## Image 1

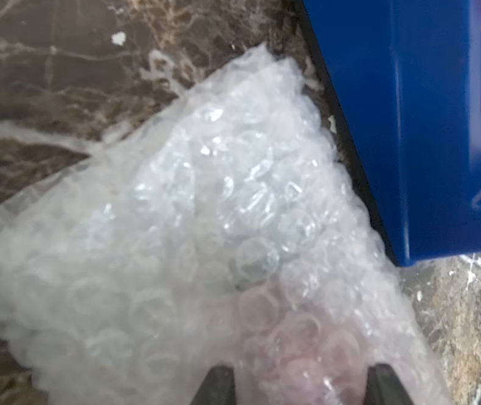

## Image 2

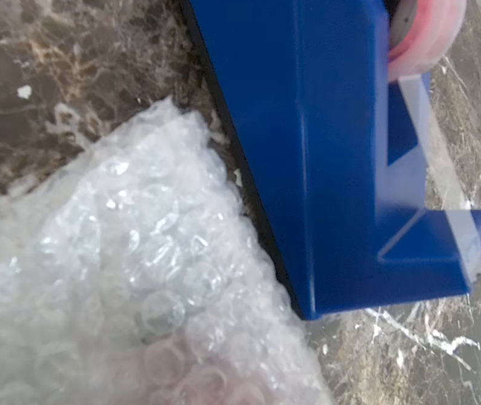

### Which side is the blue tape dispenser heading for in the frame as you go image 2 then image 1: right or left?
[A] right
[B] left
A

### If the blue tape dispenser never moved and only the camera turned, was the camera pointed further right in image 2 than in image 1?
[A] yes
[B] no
A

